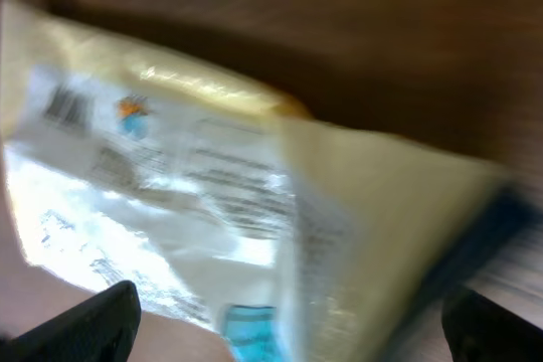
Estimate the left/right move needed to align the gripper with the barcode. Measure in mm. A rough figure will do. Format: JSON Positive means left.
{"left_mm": 94}

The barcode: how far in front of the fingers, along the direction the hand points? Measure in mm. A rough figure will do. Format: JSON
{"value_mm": 64}

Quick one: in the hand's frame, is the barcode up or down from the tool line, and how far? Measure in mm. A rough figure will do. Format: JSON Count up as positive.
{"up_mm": 42}

